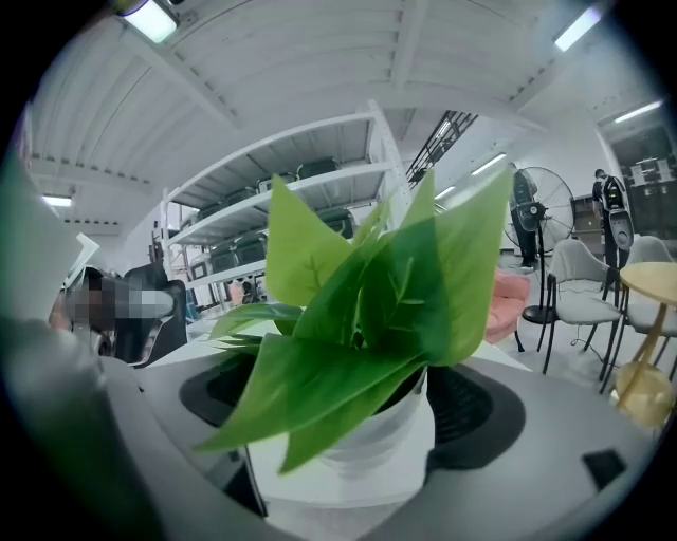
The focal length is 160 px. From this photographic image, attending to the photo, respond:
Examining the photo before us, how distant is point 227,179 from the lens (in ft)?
3.77

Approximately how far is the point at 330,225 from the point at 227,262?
90.0 cm

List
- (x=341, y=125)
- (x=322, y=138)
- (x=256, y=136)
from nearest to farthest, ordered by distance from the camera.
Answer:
1. (x=341, y=125)
2. (x=322, y=138)
3. (x=256, y=136)

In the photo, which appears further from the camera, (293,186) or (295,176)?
(295,176)

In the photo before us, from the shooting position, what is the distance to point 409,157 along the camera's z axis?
16.626 ft

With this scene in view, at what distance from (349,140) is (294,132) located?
0.46 metres

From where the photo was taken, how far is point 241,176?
1.20 metres

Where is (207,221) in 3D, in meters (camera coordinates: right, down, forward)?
(-1.006, -0.377, 0.959)

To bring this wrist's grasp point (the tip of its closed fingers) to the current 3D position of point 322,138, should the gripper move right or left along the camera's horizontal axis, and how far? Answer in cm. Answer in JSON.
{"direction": "left", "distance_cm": 15.3}

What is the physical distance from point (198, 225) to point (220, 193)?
22.79 inches

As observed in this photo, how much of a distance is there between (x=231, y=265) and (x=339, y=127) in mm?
1355

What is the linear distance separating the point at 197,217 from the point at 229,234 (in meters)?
0.37

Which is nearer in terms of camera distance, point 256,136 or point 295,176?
point 295,176

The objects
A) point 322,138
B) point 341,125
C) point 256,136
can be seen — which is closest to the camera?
point 341,125

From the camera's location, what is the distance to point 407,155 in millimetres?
4939

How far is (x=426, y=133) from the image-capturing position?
362.6cm

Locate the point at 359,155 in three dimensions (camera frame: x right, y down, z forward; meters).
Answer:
(0.158, -1.122, 1.349)

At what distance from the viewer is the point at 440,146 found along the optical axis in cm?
360.7

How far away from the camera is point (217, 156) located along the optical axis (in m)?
1.63

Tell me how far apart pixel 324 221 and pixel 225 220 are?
0.81 meters

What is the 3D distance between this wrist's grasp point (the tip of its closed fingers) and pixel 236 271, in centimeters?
113.3

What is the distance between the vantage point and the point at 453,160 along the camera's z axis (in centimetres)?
323.2

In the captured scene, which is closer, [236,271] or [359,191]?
[236,271]

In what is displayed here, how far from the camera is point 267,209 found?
116.5 cm

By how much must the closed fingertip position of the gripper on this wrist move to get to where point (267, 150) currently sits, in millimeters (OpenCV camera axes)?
(-571, -981, 880)

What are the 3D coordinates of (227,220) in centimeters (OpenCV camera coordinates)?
(-93.3, -41.9, 110.8)
